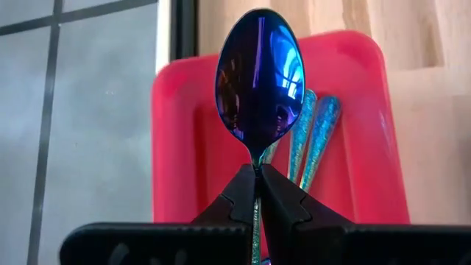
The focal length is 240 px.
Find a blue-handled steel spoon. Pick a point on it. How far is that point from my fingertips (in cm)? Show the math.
Where the fingertips would meet: pixel (259, 176), depth ≈ 11.0 cm
Blue-handled steel spoon: pixel (260, 82), depth ≈ 9.5 cm
Ahead = object depth − fingertip depth = 9.5 − 11.0 = -1.5 cm
Right of the fingertips ≈ -0.1 cm
Down from the fingertips ≈ -4.0 cm
Total distance = √(ahead² + right² + down²) = √((-1.5)² + (-0.1)² + (-4.0)²) = 4.3 cm
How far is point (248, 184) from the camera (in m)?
0.082
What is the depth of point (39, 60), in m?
1.496
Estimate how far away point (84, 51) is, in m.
1.403
